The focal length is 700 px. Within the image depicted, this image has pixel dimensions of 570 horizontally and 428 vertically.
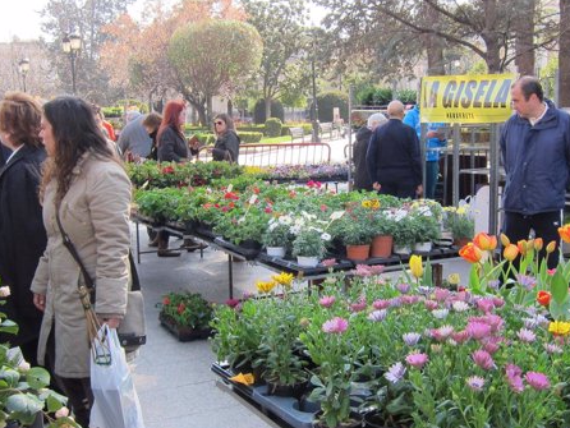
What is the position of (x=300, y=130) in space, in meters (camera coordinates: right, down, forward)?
(0.83, -4.28, 36.13)

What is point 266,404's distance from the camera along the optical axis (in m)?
2.11

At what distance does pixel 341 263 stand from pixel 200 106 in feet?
94.6

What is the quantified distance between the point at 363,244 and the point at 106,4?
50.6 meters

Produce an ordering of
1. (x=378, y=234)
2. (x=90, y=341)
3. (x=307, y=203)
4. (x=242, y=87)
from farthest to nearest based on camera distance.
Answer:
(x=242, y=87) > (x=307, y=203) > (x=378, y=234) > (x=90, y=341)

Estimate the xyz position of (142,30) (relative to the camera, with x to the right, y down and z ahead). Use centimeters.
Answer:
(-753, -974, 3736)

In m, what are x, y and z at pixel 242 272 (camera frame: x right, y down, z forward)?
(-0.43, 0.59, 7.10)

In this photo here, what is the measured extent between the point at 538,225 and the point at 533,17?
377 inches

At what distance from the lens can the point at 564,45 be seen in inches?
538

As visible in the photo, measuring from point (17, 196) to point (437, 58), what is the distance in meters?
12.2

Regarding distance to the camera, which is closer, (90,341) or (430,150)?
(90,341)

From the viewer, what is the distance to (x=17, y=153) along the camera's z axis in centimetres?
334

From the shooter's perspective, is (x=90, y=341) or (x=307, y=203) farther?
(x=307, y=203)

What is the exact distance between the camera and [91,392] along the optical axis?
9.94 feet

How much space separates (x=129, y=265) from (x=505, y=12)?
1094cm

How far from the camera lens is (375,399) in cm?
179

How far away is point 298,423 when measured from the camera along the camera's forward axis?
1948 mm

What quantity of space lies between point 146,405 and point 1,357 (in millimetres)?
2038

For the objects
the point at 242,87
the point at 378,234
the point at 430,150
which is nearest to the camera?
the point at 378,234

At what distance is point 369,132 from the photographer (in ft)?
26.2

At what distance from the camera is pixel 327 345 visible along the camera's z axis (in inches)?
72.9

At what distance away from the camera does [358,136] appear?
8.34 metres

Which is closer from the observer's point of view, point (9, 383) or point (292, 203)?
point (9, 383)
